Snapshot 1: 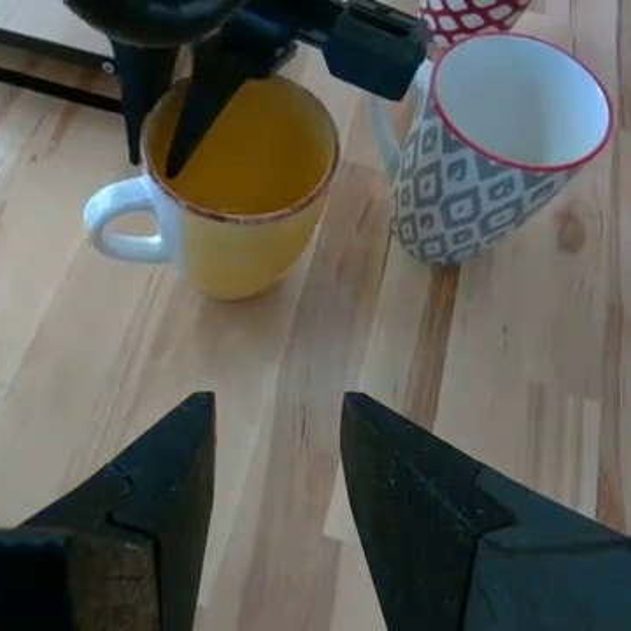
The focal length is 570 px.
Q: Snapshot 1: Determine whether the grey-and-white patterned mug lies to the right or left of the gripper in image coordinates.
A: Right
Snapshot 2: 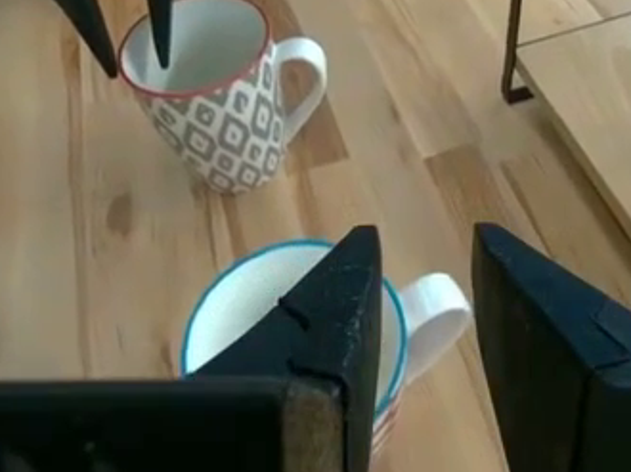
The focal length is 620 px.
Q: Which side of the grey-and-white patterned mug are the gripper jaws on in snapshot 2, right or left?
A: Right
